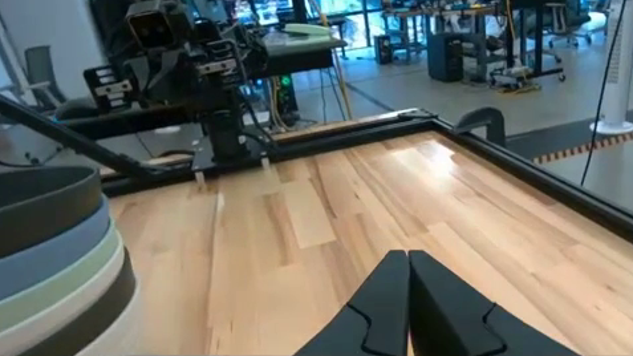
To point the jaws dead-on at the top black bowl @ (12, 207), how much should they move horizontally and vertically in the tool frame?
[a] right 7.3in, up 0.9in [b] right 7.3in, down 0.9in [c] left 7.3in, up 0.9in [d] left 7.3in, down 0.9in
d
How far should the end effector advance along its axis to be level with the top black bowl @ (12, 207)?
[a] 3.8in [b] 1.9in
a
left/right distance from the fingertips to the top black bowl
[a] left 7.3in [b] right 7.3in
a
